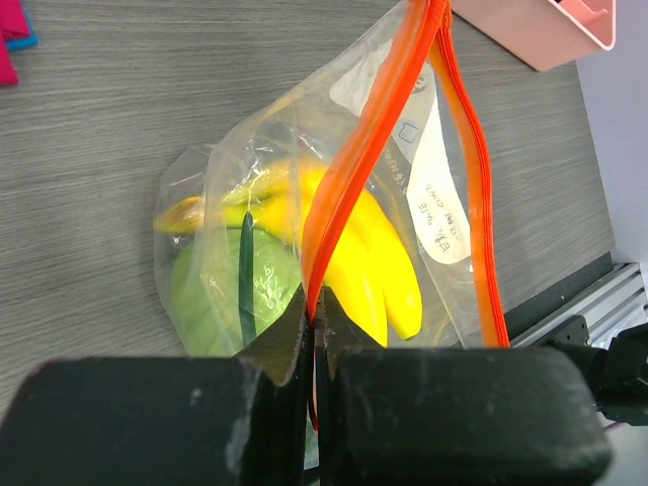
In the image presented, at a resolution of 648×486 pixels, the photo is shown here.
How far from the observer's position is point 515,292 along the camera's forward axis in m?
0.47

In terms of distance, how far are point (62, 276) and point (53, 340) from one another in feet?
0.13

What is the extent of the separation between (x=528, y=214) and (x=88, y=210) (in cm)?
47.7

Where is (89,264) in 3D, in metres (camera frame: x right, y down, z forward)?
(-0.150, 0.012, 0.250)

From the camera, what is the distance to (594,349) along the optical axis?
434 mm

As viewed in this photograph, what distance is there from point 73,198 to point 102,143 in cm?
4.1

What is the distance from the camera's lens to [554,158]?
0.54 metres

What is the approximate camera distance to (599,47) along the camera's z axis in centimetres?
47.0

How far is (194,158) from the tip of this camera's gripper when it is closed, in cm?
18.5

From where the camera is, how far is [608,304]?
584mm

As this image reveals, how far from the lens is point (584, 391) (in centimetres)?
3.3

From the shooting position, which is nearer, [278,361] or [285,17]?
[278,361]

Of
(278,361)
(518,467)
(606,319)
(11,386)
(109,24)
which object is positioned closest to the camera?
(518,467)

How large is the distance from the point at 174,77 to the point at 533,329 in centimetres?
47.5

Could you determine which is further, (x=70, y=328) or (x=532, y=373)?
(x=70, y=328)

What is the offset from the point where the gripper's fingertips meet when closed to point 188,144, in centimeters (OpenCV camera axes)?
(-9.6, -9.2, 14.0)

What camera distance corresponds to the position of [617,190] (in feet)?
2.02

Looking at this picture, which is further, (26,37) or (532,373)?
(26,37)

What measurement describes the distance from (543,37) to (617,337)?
1.151ft

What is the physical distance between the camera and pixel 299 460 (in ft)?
0.22

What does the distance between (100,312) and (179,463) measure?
26.1cm

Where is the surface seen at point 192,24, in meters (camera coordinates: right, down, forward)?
(-0.100, -0.166, 0.297)

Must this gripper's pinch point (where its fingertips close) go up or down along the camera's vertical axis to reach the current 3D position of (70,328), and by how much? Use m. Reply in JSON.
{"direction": "down", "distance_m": 0.033}

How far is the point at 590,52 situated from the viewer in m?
0.48

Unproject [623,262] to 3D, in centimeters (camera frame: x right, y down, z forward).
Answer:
(49.1, 2.9, 64.7)

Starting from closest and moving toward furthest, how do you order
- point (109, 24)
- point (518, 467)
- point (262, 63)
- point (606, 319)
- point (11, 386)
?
1. point (518, 467)
2. point (11, 386)
3. point (109, 24)
4. point (262, 63)
5. point (606, 319)

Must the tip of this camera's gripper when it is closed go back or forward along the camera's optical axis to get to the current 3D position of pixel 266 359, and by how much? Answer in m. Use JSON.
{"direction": "back", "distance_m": 0.070}
